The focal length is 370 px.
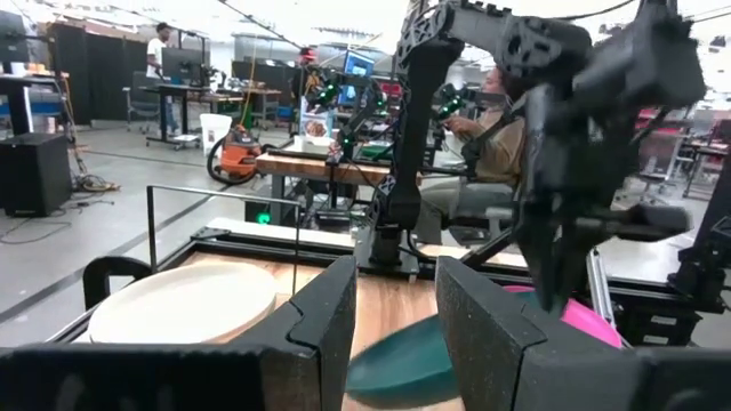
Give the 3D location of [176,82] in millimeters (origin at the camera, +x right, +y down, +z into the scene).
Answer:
(-2481, -1629, 4754)

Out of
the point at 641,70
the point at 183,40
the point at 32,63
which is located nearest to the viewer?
the point at 641,70

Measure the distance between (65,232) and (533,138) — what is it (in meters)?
3.215

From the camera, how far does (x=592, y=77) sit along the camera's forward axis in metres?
0.290

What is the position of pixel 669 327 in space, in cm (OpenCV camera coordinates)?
(58.3, 22.9, 70.6)

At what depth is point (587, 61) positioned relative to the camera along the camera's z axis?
30.5cm

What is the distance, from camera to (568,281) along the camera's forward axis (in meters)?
0.305

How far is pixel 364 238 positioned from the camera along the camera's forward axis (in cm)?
78.8

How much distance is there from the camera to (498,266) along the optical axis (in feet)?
2.513

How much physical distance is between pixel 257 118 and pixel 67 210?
98.27 inches

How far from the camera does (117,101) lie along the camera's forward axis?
4975 mm

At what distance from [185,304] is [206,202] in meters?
3.268

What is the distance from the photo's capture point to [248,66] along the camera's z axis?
15.726ft

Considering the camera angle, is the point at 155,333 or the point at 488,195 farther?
the point at 488,195

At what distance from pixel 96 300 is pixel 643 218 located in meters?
0.714

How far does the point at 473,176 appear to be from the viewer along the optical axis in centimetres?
207.4

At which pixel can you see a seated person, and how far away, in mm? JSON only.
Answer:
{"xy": [503, 137], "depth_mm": 2034}

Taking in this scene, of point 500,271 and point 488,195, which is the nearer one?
point 500,271
